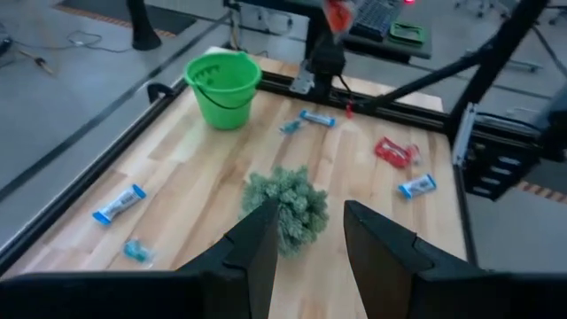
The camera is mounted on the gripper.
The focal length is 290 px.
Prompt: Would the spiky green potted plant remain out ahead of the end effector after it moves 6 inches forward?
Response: Yes

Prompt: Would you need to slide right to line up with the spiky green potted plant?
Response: No

